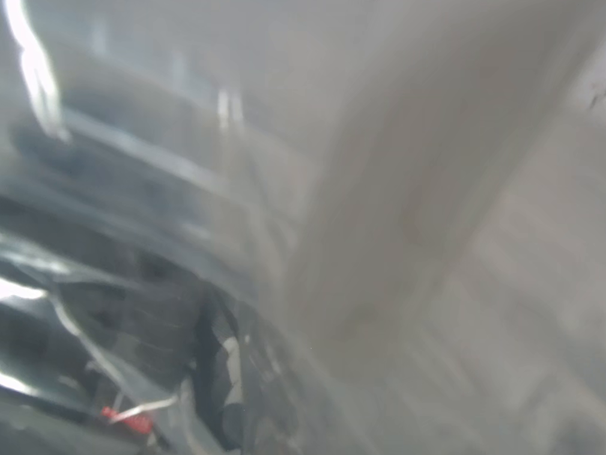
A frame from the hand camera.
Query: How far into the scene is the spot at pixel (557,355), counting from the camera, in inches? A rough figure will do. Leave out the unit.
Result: 5
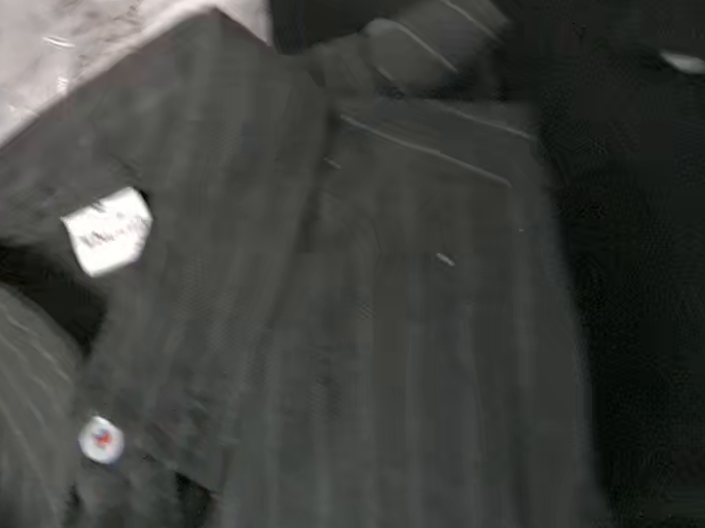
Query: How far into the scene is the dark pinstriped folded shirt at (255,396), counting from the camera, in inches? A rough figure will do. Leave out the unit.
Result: 7
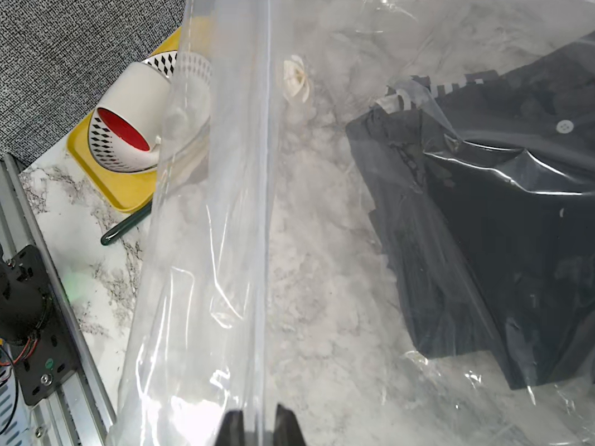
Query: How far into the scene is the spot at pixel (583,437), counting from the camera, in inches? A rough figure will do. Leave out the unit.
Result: 12
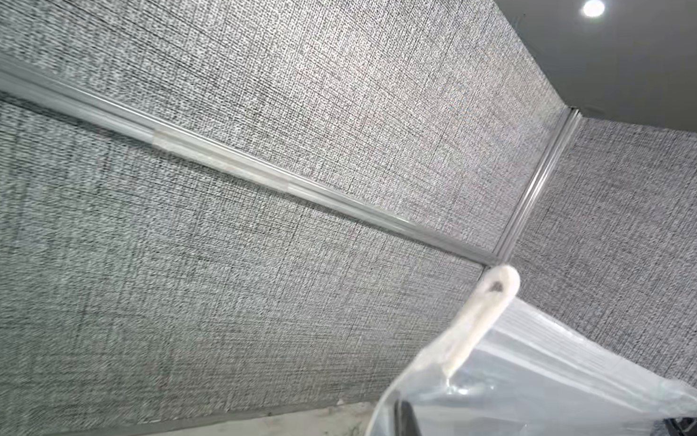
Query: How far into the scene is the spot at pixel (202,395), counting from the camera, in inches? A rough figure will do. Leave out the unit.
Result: 25
